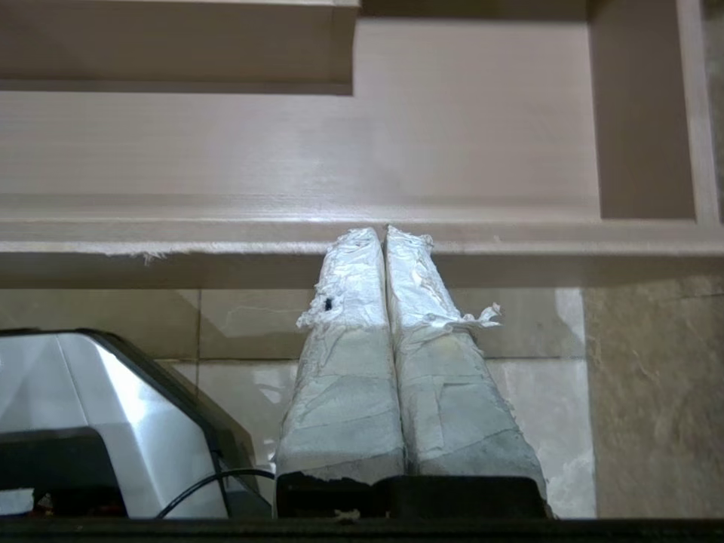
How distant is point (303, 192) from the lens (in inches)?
18.64

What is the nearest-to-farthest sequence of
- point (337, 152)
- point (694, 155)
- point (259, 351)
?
point (694, 155) → point (337, 152) → point (259, 351)

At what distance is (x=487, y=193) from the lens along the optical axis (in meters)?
0.489

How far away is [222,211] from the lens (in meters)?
0.463

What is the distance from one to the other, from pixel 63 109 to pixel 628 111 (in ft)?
1.727

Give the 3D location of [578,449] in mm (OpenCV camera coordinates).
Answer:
(308, 255, 714)

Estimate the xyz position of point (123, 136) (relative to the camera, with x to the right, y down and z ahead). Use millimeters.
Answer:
(-230, -129, 460)

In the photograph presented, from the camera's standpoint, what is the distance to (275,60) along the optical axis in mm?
440

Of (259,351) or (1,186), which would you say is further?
(259,351)

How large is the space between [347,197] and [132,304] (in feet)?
1.305

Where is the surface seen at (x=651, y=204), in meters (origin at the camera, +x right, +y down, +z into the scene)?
(0.243, -0.056, 0.424)

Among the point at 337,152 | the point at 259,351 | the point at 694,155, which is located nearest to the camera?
the point at 694,155

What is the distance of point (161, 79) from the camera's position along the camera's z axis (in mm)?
465

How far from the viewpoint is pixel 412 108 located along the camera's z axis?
0.494m

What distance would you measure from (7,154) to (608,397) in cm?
77.2

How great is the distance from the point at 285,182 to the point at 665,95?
33.3 centimetres

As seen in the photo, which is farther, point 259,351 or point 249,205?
point 259,351

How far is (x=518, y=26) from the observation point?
1.693ft

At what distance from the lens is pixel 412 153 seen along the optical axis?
48.8 centimetres

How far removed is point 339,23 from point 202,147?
17.5 centimetres

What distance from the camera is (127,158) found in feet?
1.505

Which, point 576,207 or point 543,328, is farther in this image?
point 543,328

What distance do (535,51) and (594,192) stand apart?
158mm
